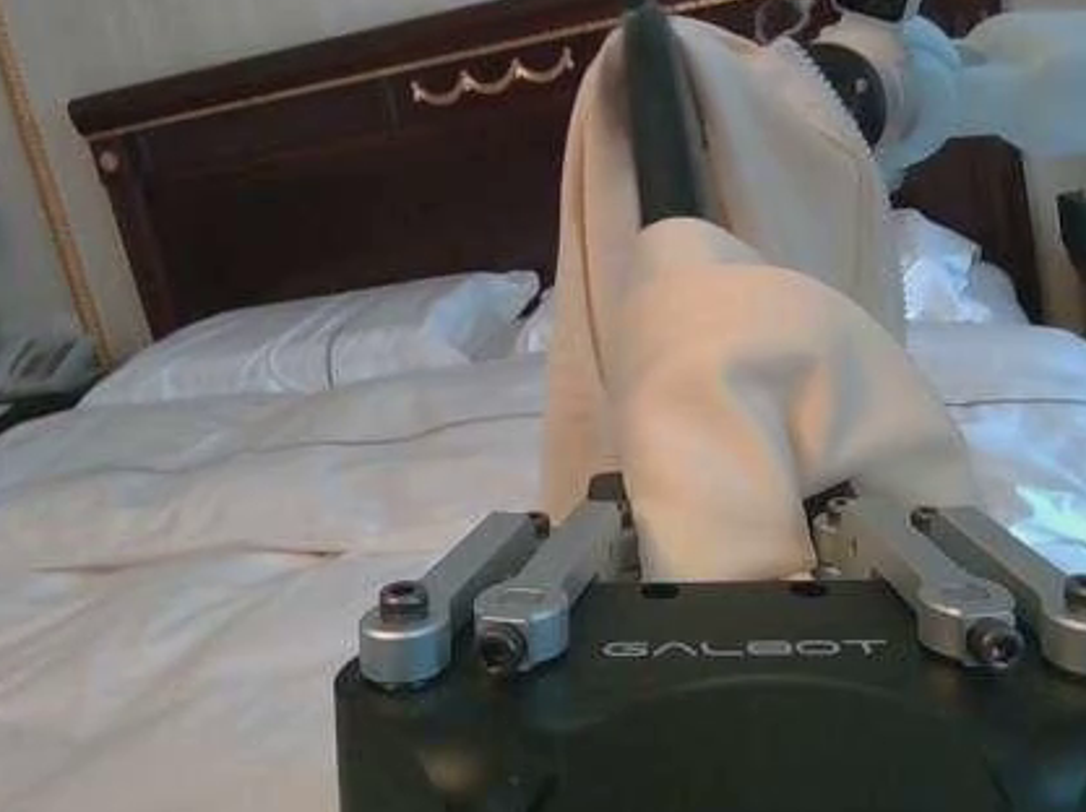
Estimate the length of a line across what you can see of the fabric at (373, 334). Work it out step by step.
True size ~ 79.8 cm
Endpoints: (104, 379), (520, 310)
Size in pixels = sqrt((520 - 104)**2 + (379 - 310)**2) = 422 px
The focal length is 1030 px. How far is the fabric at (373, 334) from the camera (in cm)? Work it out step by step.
Depth = focal length * true size / size in pixels = 1030 * 79.8 / 422 = 194.8 cm
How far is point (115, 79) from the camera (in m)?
2.260
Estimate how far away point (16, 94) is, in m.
2.322
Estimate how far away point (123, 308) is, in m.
2.399
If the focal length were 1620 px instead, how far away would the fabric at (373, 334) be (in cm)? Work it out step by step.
Depth = focal length * true size / size in pixels = 1620 * 79.8 / 422 = 306.3 cm
